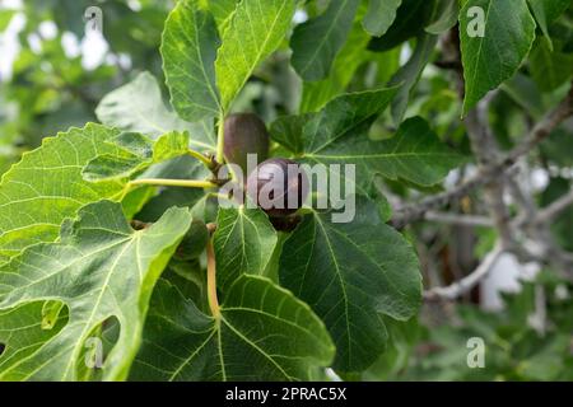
The dark brown fig at <278, 187>: how wide? Use m. Tell me briefly.
Looks like 0.040 metres.
Tell me how wide the leaf stem at <173, 183> is. Use m. Tell me briefly.
0.004 metres
How wide is the background leaf at <353, 280> where the fingers would close on it? Use m. Tell me briefly.
About 0.102 metres, judging by the image.
